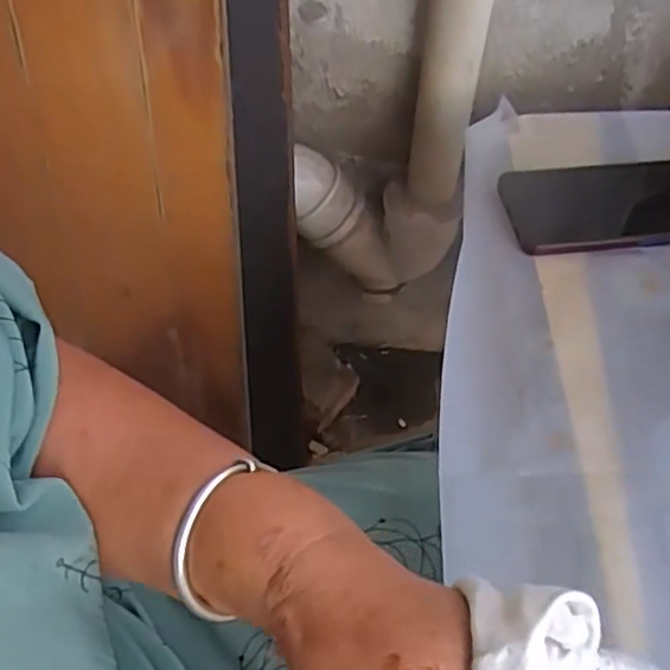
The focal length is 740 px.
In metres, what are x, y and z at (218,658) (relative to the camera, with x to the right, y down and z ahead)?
(-0.062, 0.174, 0.395)

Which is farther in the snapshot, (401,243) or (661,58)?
(401,243)

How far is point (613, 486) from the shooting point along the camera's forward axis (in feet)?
1.20

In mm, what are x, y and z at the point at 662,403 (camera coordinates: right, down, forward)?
(182, 38, 399)

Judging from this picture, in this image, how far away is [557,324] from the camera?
0.45m

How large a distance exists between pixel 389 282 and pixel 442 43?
0.26 meters

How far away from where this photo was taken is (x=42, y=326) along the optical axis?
296 mm

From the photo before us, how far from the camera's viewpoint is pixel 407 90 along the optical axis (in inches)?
27.12

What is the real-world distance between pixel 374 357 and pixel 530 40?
1.577 ft

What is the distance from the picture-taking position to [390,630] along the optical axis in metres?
0.21

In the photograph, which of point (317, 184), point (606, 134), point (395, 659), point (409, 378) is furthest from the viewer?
point (409, 378)

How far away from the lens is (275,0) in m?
0.59

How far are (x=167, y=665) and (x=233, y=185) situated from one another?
40.5 cm

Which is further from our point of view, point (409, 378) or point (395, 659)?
point (409, 378)

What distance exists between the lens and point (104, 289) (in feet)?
2.33

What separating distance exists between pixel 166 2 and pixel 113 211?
0.637ft

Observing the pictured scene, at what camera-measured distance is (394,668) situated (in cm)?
20.1

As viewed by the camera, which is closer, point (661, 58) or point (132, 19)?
point (132, 19)

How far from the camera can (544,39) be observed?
2.079ft

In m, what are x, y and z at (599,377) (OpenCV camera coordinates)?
(0.152, 0.024, 0.414)

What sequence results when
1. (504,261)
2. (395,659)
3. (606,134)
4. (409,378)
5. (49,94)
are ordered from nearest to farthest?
1. (395,659)
2. (504,261)
3. (606,134)
4. (49,94)
5. (409,378)

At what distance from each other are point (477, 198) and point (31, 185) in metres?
0.40

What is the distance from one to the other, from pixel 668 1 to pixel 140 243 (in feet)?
1.63
